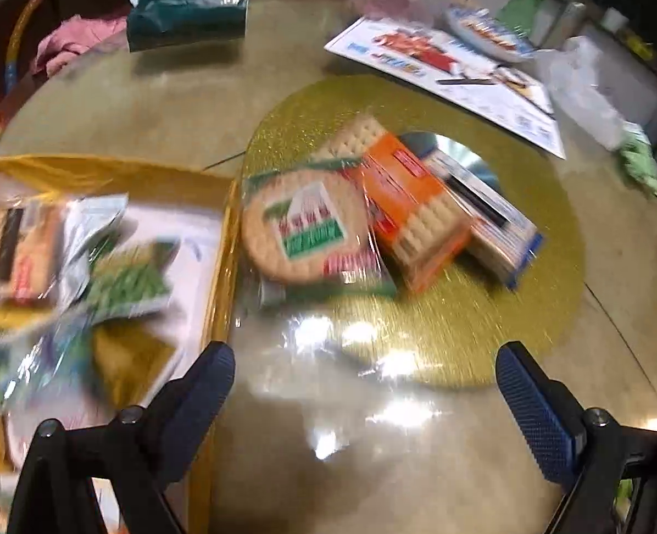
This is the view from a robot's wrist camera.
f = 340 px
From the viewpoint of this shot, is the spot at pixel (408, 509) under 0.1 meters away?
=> no
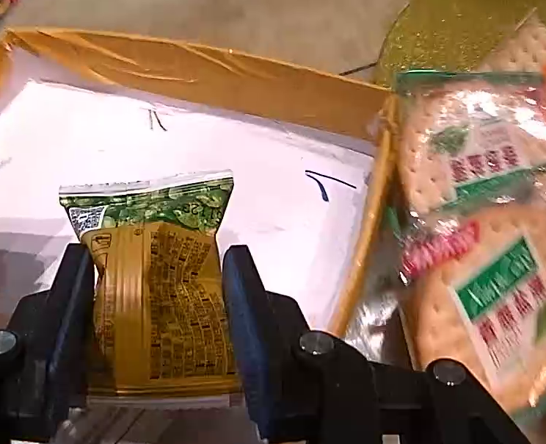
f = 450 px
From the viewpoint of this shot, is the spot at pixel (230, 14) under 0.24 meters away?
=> no
